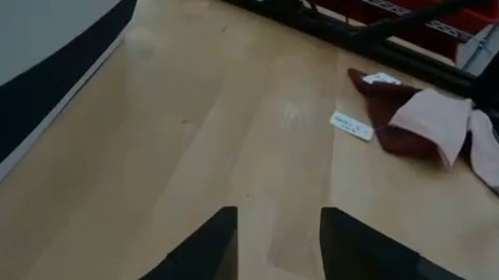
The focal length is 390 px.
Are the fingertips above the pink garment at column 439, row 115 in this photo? no
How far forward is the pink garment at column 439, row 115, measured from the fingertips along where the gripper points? 33.9 cm
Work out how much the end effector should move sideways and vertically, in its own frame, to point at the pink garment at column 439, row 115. right: 21.0 cm; down: 4.9 cm
